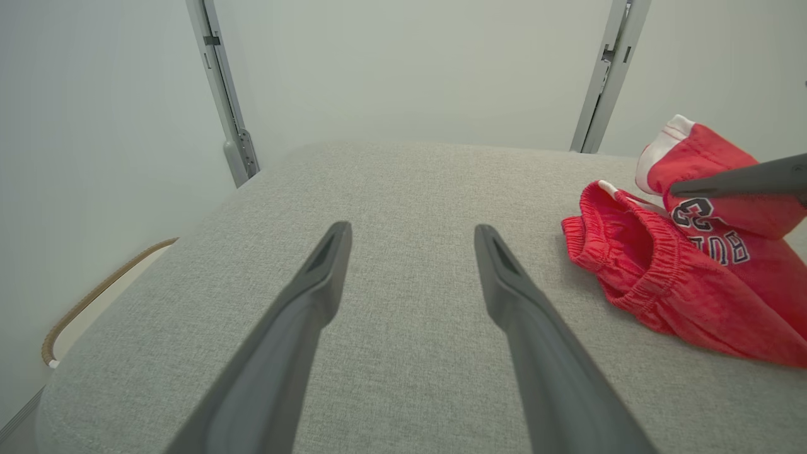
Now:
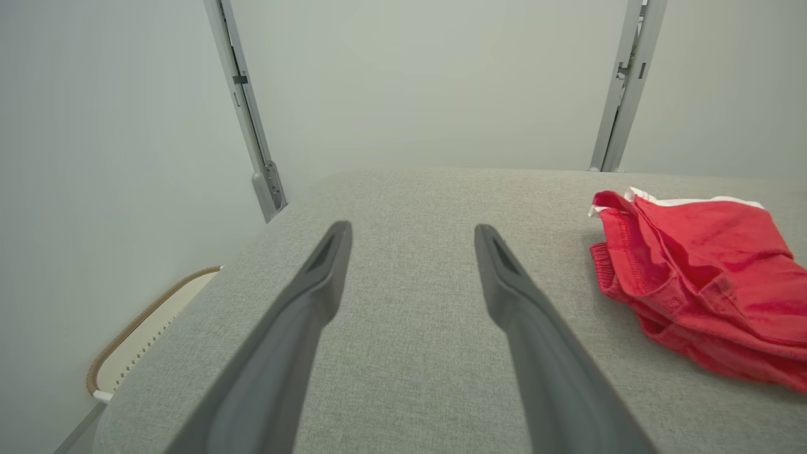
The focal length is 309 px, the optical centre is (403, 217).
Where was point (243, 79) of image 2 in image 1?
[216, 40]
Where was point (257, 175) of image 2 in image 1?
[229, 143]
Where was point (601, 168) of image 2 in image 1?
[581, 149]
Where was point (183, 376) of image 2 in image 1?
[132, 342]
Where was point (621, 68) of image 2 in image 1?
[607, 50]
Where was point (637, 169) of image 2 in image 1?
[615, 151]
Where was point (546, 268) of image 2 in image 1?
[517, 242]
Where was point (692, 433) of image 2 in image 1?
[648, 405]
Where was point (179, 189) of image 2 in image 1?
[143, 153]
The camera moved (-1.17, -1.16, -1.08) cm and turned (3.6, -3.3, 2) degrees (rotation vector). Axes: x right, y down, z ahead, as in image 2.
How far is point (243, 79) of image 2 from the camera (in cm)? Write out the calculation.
In image 1: (216, 40)
Lens distortion: small
With the camera's turn undone = (216, 40) rotated by (-3.6, 3.3, -2) degrees = (240, 76)
Disparity in x = 240 - 243 = -3 px, too small to triangulate
Estimated depth ~ 88.0 cm
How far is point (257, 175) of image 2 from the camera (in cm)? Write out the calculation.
In image 1: (229, 143)
Lens distortion: small
With the camera's turn undone = (229, 143) rotated by (-3.6, 3.3, -2) degrees = (252, 171)
Disparity in x = 252 - 257 = -5 px, too small to triangulate
Estimated depth ~ 90.1 cm
